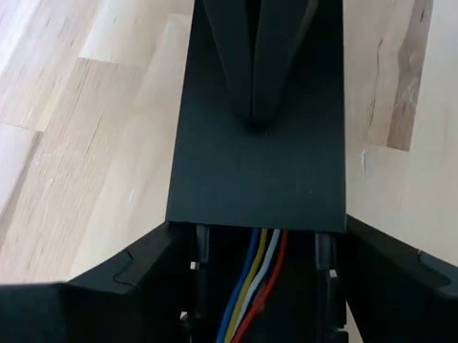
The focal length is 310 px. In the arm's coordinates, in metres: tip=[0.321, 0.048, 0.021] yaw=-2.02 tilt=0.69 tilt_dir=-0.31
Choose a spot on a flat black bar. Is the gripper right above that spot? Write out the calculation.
Flat black bar: pixel (258, 171)
Where the gripper would land: (265, 228)
Offset right in the picture ≈ -0.001 m
Offset up in the picture ≈ 0.011 m
Picture right, in the arm's axes = (cos(yaw), sin(yaw)) = (cos(-2.02), sin(-2.02)) = (-0.434, -0.901)
Picture up, in the arm's axes = (-sin(yaw), cos(yaw)) = (0.901, -0.434)
Move = offset right * picture right + offset up * picture up = -0.001 * (-0.434, -0.901) + 0.011 * (0.901, -0.434) = (0.010, -0.004) m
Goal = tip + move = (0.321, 0.048) + (0.010, -0.004) = (0.331, 0.044) m
Length of the move = sqrt(0.010^2 + (-0.004)^2) = 0.011 m
Lined up (within 0.02 m)? 0.011 < 0.02, so yes
